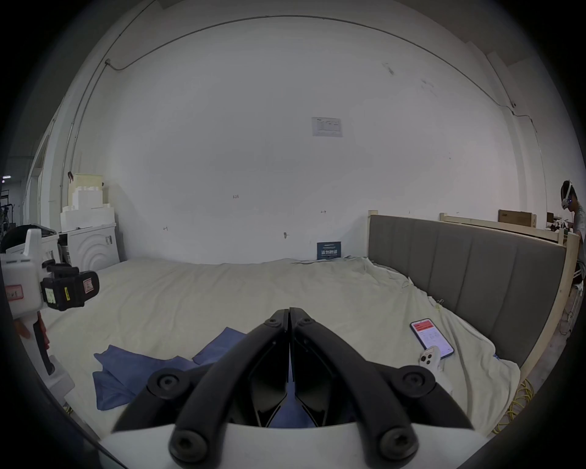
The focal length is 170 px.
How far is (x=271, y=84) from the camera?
1022 millimetres

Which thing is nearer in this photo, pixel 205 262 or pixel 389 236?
pixel 389 236

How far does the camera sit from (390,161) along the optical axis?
3.758ft

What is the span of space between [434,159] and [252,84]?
169.7 cm

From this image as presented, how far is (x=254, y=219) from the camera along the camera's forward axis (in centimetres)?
117.8

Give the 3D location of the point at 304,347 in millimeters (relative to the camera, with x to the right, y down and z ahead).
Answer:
(5, 54, 73)

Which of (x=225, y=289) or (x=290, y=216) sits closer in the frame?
(x=225, y=289)

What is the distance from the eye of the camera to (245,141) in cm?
109.8

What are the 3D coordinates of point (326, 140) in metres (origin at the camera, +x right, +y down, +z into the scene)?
(0.239, -0.677, 1.115)

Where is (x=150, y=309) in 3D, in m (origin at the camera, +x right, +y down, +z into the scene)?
(-0.554, 0.290, 0.482)

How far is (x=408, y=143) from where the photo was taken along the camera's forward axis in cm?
112.1

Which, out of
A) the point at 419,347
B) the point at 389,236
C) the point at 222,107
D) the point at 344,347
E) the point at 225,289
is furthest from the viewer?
the point at 222,107

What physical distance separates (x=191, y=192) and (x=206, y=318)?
990 mm

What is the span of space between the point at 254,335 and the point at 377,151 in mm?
1426

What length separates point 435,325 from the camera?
0.36 m

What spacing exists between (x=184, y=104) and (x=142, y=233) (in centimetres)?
118.6

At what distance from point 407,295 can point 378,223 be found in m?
0.53

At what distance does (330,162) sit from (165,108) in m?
1.55

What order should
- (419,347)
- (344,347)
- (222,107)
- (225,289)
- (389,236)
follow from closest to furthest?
(344,347) → (419,347) → (225,289) → (389,236) → (222,107)

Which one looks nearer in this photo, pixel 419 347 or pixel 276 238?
pixel 419 347

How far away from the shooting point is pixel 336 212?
3.904 feet

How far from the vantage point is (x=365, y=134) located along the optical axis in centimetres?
111.0

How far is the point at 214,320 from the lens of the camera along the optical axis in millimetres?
494
